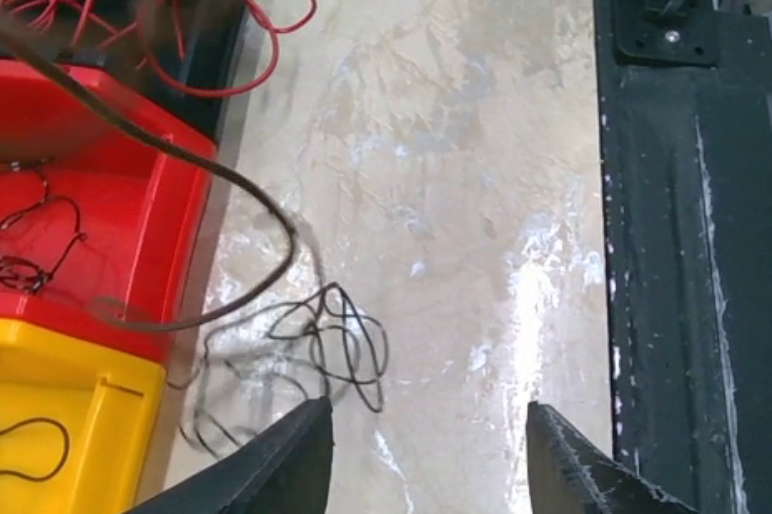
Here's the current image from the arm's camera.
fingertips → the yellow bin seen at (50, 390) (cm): 25.3
